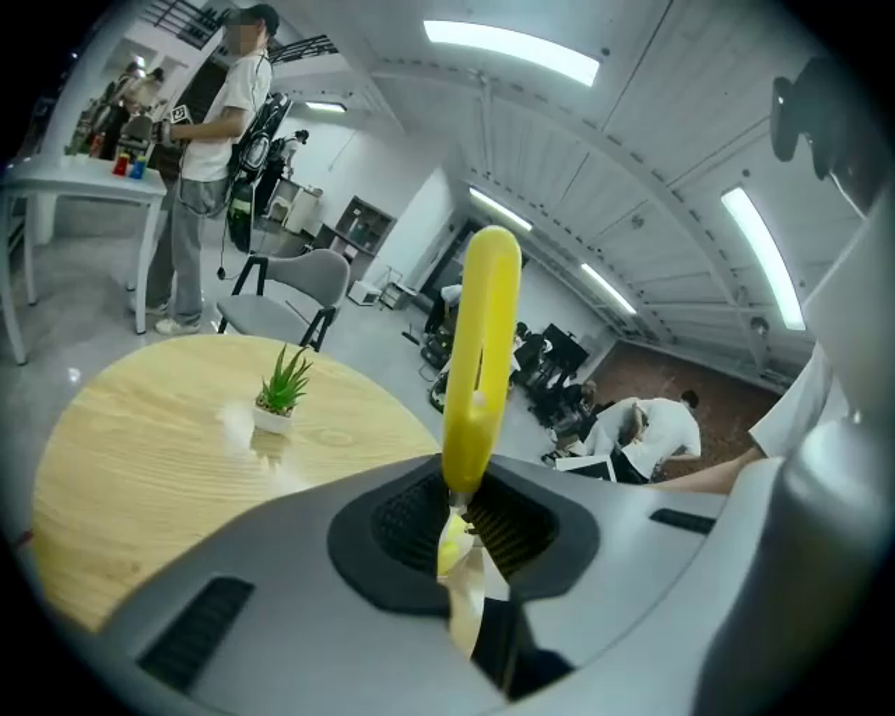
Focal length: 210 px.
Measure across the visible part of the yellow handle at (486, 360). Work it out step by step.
Real size ~ 2.3 cm
Edge pixels: (453, 356), (509, 363)
Size in the image = sqrt((509 - 453)**2 + (363 - 356)**2) = 56 px
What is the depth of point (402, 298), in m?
3.814
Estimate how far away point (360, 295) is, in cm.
286.9
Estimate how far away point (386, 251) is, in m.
3.038
